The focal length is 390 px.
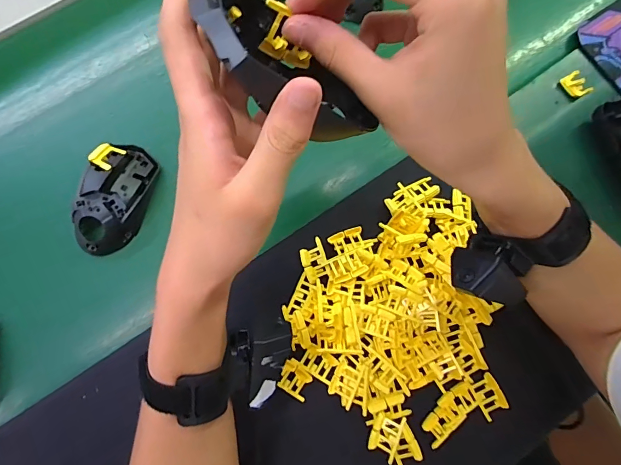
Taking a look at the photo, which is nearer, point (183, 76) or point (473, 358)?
point (183, 76)

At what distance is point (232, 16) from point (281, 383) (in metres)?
0.310

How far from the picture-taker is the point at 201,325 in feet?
0.739

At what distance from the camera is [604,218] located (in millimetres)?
441

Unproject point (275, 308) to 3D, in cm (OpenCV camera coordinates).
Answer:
(-3.4, 7.4, 37.4)

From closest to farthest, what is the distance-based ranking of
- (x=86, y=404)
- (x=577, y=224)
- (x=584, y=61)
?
(x=577, y=224) → (x=86, y=404) → (x=584, y=61)

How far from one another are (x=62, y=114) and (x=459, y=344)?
0.505m

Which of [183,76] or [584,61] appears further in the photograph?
[584,61]

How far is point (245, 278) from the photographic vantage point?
0.369m

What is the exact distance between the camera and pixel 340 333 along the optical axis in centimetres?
36.5

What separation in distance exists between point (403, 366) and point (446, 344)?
0.047 meters

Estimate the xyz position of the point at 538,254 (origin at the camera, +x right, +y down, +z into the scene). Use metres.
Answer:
(0.153, 0.015, 0.259)

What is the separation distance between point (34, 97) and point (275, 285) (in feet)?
1.162

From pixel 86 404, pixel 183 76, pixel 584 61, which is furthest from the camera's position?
pixel 584 61

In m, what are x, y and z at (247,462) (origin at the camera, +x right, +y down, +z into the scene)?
(-0.051, 0.188, 0.314)

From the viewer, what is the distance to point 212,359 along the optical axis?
24.6 cm

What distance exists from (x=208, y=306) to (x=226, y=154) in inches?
3.61

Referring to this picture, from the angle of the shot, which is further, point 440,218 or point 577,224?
point 440,218

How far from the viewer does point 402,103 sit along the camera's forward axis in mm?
190

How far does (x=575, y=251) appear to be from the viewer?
258 millimetres

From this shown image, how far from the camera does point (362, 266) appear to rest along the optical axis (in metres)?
0.372

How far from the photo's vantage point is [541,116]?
1.478 feet

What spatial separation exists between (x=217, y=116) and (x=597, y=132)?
1.434 feet
